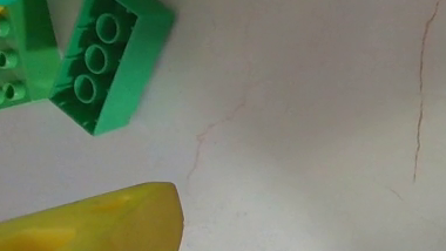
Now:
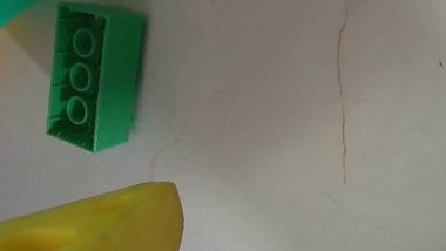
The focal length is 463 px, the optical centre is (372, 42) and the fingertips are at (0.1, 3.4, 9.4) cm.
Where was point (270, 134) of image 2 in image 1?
[335, 123]
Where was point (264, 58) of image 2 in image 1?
[337, 42]
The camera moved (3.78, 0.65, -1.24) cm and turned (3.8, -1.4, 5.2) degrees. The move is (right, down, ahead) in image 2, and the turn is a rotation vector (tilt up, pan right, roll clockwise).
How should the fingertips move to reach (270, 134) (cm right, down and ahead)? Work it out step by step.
Match in image 1: (335, 123)
Lens distortion: small
Corrected for the turn = (335, 123) rotated by (-3.8, 1.4, -5.2) degrees = (355, 157)
Parallax in x = 355 - 270 = 85 px
Pixels from centre = 355 - 372 = -17 px
Depth = (focal length * move right - pixels from centre * move ahead) / parallax = (463 * 3.78 - (-17) * (-1.24)) / 85 = (1750.14 - 21.08) / 85 = 1729.06 / 85 = 20.3 cm
Right of the camera = (x - centre x) * depth / focal length = (270 - 372) * 20.3 / 463 = -4.5 cm
Down from the camera = (y - centre y) * depth / focal length = (134 - 42) * 20.3 / 463 = 4.0 cm
From the fingertips = (right, down, depth) - fingertips = (-4.5, 4.0, 20.3) - (0.1, 3.4, 9.4) = (-4.6, 0.6, 10.9) cm
Between the fingers? no
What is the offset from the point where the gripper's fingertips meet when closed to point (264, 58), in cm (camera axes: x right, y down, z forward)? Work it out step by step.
Match in image 1: (337, 42)
Lens distortion: small
Corrected for the turn = (337, 42) rotated by (-3.8, 1.4, -5.2) degrees = (350, 75)
Parallax in x = 350 - 264 = 86 px
Pixels from centre = 350 - 372 = -22 px
Depth = (focal length * move right - pixels from centre * move ahead) / parallax = (463 * 3.78 - (-22) * (-1.24)) / 86 = (1750.14 - 27.28) / 86 = 1722.86 / 86 = 20.0 cm
Right of the camera = (x - centre x) * depth / focal length = (264 - 372) * 20.0 / 463 = -4.7 cm
Down from the camera = (y - centre y) * depth / focal length = (58 - 42) * 20.0 / 463 = 0.7 cm
From the fingertips = (right, down, depth) - fingertips = (-4.7, 0.7, 20.0) - (0.1, 3.4, 9.4) = (-4.8, -2.7, 10.6) cm
Between the fingers? no
